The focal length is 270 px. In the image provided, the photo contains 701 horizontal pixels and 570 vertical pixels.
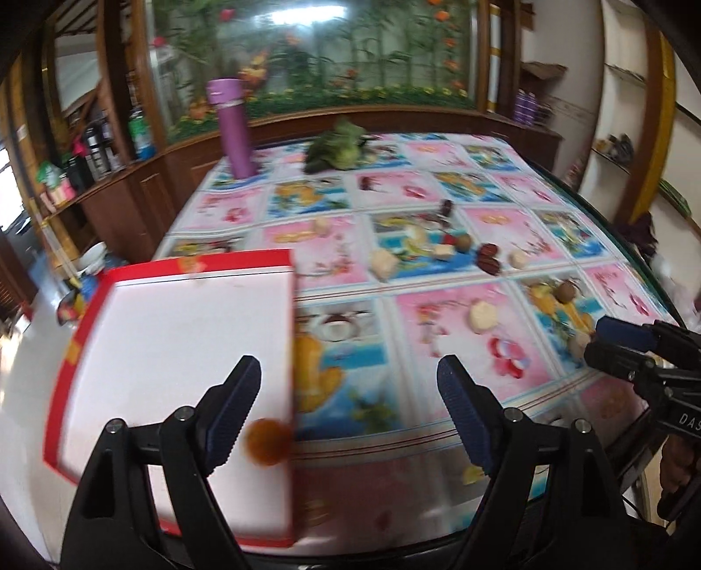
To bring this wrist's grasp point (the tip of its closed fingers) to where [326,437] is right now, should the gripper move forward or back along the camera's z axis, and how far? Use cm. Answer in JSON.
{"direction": "forward", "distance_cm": 3.9}

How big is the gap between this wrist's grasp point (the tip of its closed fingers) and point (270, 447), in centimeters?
7.9

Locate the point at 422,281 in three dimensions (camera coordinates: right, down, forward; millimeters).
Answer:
(77, -8, 270)

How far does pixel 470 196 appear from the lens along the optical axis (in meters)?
0.396

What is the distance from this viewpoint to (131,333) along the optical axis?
0.219 meters

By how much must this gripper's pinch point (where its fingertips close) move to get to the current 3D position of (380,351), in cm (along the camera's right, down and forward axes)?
(2.7, 1.7, 8.7)

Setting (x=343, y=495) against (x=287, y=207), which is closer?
(x=343, y=495)

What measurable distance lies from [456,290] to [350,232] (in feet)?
0.493

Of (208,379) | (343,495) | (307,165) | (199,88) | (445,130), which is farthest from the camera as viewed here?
(445,130)

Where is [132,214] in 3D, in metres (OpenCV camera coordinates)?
(-1.161, -0.401, 1.068)

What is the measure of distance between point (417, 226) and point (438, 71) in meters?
1.389

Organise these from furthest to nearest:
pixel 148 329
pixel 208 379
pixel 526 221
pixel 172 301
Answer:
pixel 526 221, pixel 172 301, pixel 148 329, pixel 208 379

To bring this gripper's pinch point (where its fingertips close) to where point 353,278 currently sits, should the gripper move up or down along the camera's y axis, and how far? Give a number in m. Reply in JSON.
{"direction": "up", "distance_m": 0.046}

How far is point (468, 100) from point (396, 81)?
0.437 meters

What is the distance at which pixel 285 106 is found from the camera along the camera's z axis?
1.098 metres

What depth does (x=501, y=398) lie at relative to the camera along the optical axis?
17.6 cm

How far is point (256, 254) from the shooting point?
0.883ft

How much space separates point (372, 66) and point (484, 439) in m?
1.527

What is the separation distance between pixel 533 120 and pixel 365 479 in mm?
1852

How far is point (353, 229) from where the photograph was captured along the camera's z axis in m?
0.338

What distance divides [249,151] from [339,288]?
0.394 metres

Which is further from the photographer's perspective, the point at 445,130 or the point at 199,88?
the point at 445,130

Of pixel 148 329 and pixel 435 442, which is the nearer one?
pixel 435 442

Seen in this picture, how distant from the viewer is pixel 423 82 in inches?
43.35

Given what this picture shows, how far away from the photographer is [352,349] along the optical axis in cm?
22.0

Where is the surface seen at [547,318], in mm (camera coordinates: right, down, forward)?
(209, 31, 223)

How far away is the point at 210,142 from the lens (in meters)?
1.067
